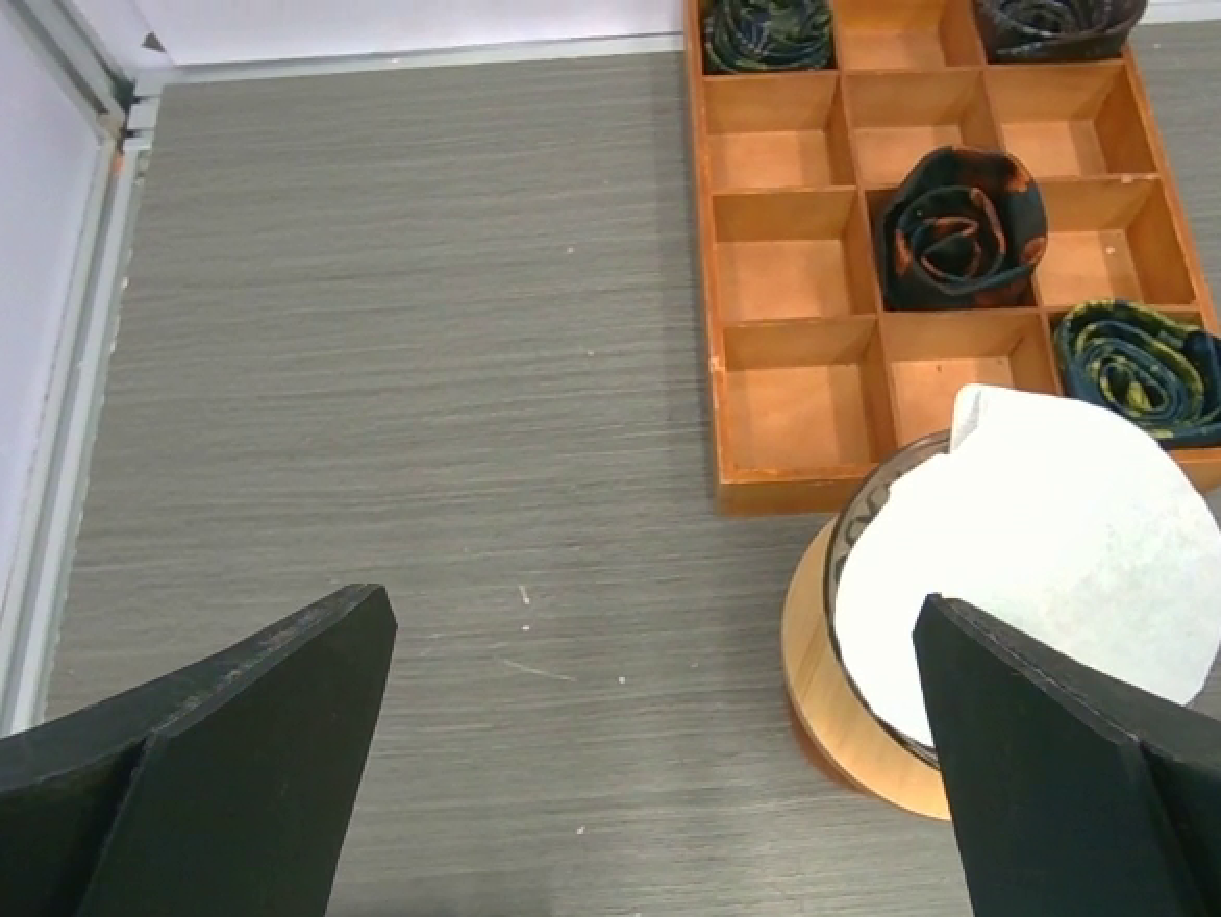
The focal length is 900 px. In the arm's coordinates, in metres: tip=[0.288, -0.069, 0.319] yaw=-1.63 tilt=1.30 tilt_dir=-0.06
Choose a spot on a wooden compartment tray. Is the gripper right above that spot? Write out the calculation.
Wooden compartment tray: at (842, 374)
Going straight down, the gripper lands at: (664, 808)
Gap right in the picture ≈ 0.101 m
Gap up in the picture ≈ 0.227 m
Picture right, in the arm's axes = (cos(yaw), sin(yaw)) = (cos(-1.63), sin(-1.63)) = (-0.059, -0.998)
Picture up, in the arm's axes = (-sin(yaw), cos(yaw)) = (0.998, -0.059)
Move = gap right · picture right + gap up · picture up = 0.101 · (-0.059, -0.998) + 0.227 · (0.998, -0.059) = (0.221, -0.114) m
Goal = tip + move = (0.288, -0.069) + (0.221, -0.114) = (0.509, -0.183) m
Distance to move = √(0.221² + (-0.114)²) = 0.249 m
Lined up (within 0.02 m)? 0.249 ≥ 0.02, so no
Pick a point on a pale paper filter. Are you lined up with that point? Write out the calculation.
Pale paper filter: at (1051, 526)
Going straight down, the gripper lands at: (664, 808)
Gap right in the picture ≈ 0.107 m
Gap up in the picture ≈ 0.049 m
Picture right, in the arm's axes = (cos(yaw), sin(yaw)) = (cos(-1.63), sin(-1.63)) = (-0.059, -0.998)
Picture up, in the arm's axes = (-sin(yaw), cos(yaw)) = (0.998, -0.059)
Move = gap right · picture right + gap up · picture up = 0.107 · (-0.059, -0.998) + 0.049 · (0.998, -0.059) = (0.043, -0.110) m
Goal = tip + move = (0.288, -0.069) + (0.043, -0.110) = (0.331, -0.179) m
Distance to move = √(0.043² + (-0.110)²) = 0.118 m
Lined up (within 0.02 m)? 0.118 ≥ 0.02, so no
